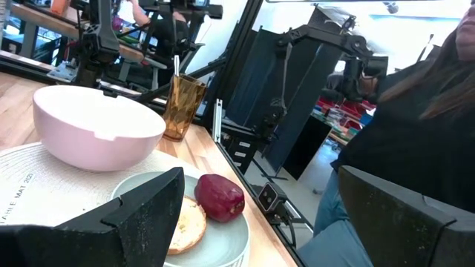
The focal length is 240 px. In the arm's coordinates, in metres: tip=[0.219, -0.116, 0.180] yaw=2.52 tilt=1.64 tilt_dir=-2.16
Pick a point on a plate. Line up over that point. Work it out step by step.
Plate: at (220, 251)
Spot straight below the gripper: below the image
Gap right in the image ≈ 0.043 m
Gap up in the image ≈ 0.168 m
Image right, in the arm's axes = (cos(yaw), sin(yaw)) = (cos(2.52), sin(2.52)) = (-0.813, 0.582)
Image up, in the arm's axes = (-sin(yaw), cos(yaw)) = (-0.582, -0.813)
Move = gap right × image right + gap up × image up = 0.043 × (-0.813, 0.582) + 0.168 × (-0.582, -0.813) = (-0.133, -0.112) m
Goal = tip + move = (0.219, -0.116) + (-0.133, -0.112) = (0.086, -0.228) m
Length of the move = √((-0.133)² + (-0.112)²) = 0.174 m
Already lined up (within 0.02 m)? 0.174 ≥ 0.02, so no
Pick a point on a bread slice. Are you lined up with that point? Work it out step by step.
Bread slice: at (190, 229)
Spot straight below the gripper: below the image
Gap right in the image ≈ -0.006 m
Gap up in the image ≈ 0.159 m
Image right, in the arm's axes = (cos(yaw), sin(yaw)) = (cos(2.52), sin(2.52)) = (-0.813, 0.582)
Image up, in the arm's axes = (-sin(yaw), cos(yaw)) = (-0.582, -0.813)
Move = gap right × image right + gap up × image up = -0.006 × (-0.813, 0.582) + 0.159 × (-0.582, -0.813) = (-0.088, -0.133) m
Goal = tip + move = (0.219, -0.116) + (-0.088, -0.133) = (0.131, -0.249) m
Length of the move = √((-0.088)² + (-0.133)²) = 0.159 m
Lined up (within 0.02 m)? 0.159 ≥ 0.02, so no
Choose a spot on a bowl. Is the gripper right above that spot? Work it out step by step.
Bowl: at (106, 134)
Spot straight below the gripper: below the image
Gap right in the image ≈ -0.153 m
Gap up in the image ≈ 0.194 m
Image right, in the arm's axes = (cos(yaw), sin(yaw)) = (cos(2.52), sin(2.52)) = (-0.813, 0.582)
Image up, in the arm's axes = (-sin(yaw), cos(yaw)) = (-0.582, -0.813)
Move = gap right × image right + gap up × image up = -0.153 × (-0.813, 0.582) + 0.194 × (-0.582, -0.813) = (0.011, -0.247) m
Goal = tip + move = (0.219, -0.116) + (0.011, -0.247) = (0.230, -0.363) m
Length of the move = √(0.011² + (-0.247)²) = 0.247 m
Lined up (within 0.02 m)? 0.247 ≥ 0.02, so no
